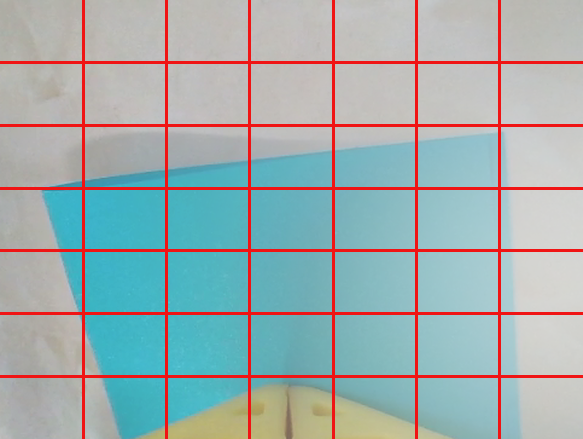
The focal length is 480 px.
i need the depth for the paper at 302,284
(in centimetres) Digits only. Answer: 8.1
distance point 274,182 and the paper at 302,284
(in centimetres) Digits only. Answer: 1.8
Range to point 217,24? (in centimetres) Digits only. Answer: 8.1
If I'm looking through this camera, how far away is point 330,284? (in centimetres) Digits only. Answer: 7.8
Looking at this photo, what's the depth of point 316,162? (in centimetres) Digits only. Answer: 7.4
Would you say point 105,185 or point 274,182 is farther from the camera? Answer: point 105,185
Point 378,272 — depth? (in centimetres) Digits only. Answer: 7.3
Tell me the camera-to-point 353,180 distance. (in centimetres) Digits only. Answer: 7.1
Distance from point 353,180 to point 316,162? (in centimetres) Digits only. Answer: 0.6
